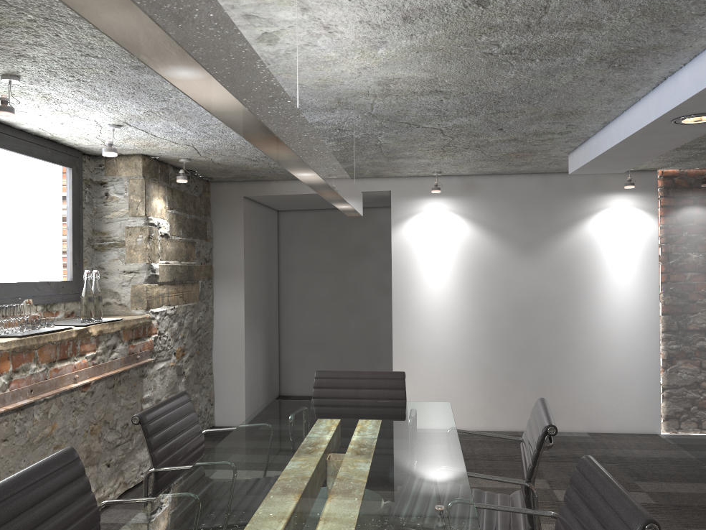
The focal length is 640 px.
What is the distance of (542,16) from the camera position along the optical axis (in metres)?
2.01

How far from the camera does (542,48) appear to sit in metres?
2.30

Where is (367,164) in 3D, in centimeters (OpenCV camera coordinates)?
(11, -76, 481)

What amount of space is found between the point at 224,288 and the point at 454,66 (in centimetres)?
359

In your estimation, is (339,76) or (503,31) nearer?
(503,31)

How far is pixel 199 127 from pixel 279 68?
1.14 meters

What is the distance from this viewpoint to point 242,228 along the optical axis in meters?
5.57

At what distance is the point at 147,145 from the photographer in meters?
3.97

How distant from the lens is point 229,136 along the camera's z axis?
3714mm

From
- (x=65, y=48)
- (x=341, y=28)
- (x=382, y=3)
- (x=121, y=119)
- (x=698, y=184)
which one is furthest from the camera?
(x=698, y=184)

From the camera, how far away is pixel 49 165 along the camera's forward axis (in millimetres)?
3807

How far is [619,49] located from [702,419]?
316 cm

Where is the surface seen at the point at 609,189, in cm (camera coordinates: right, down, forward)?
(211, -62, 525)

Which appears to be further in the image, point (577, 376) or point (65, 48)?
point (577, 376)

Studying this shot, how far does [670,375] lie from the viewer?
499cm

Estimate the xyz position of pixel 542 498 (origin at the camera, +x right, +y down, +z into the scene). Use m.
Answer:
(1.12, 1.38, 3.76)

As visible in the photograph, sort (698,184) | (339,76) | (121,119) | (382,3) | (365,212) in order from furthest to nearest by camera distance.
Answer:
(365,212) → (698,184) → (121,119) → (339,76) → (382,3)

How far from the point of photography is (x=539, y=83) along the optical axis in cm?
273

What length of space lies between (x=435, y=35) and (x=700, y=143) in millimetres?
2749

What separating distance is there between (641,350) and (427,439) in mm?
3470

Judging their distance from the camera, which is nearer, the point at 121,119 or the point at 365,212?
the point at 121,119

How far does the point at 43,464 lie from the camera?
176 centimetres

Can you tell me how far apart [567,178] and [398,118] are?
2.48m
